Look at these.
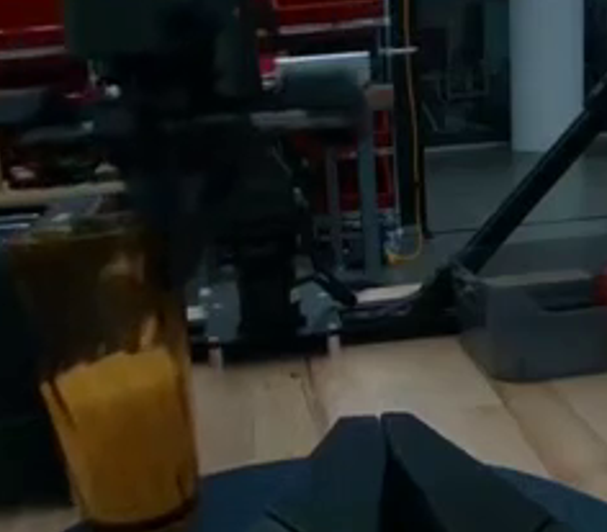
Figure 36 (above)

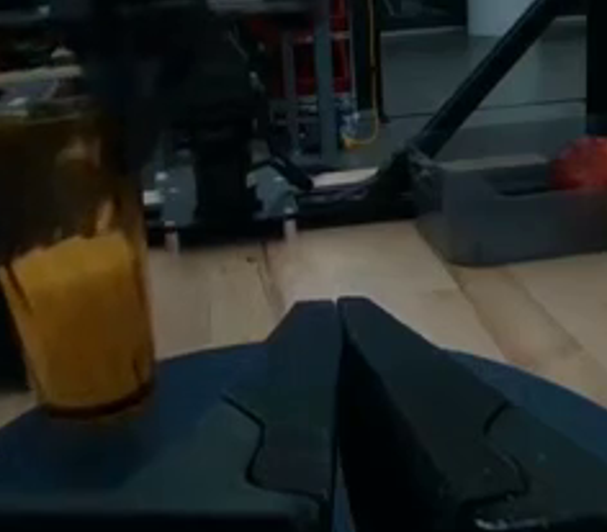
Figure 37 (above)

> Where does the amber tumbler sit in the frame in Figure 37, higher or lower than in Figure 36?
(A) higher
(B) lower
A
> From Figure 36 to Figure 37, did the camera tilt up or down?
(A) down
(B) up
A
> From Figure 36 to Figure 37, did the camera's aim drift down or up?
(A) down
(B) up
A
